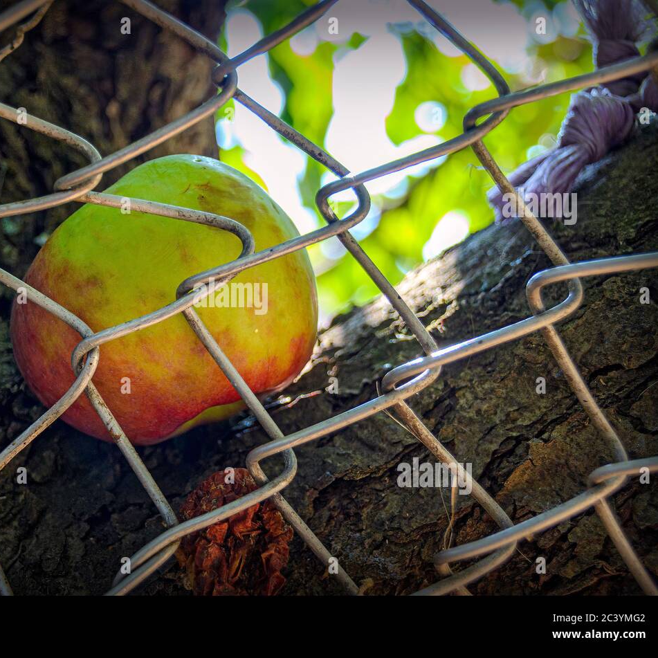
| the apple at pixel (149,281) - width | 0.075 m. |
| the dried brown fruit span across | 0.028 m. |
